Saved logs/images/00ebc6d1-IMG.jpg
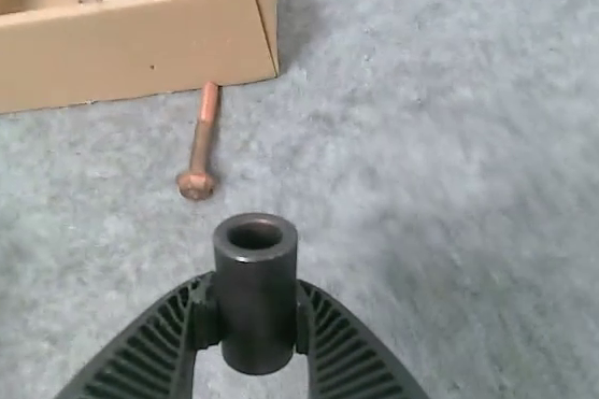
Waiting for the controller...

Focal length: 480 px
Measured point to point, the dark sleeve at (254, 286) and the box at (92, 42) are 20.1 cm apart.
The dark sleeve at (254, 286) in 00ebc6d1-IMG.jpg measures 2.0 cm across.
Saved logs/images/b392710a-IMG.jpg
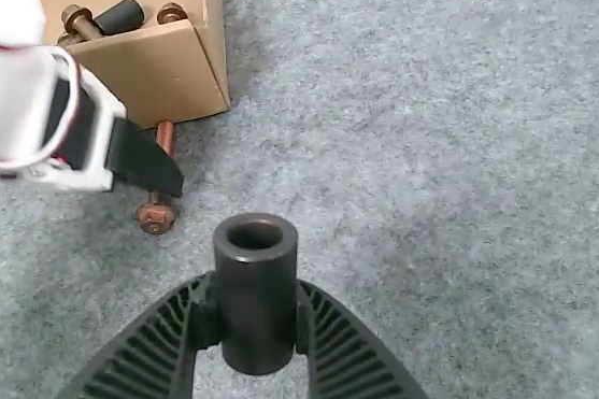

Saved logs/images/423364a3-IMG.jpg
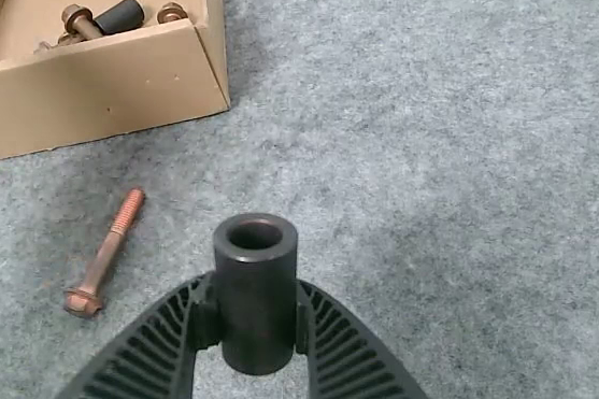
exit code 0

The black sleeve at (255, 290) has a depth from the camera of 11.4 cm.
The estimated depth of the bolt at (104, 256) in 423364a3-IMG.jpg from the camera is 25.7 cm.
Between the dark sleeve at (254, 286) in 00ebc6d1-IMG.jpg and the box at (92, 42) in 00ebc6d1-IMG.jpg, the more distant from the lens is the box.
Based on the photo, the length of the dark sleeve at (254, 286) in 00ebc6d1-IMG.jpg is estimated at 4.2 cm.
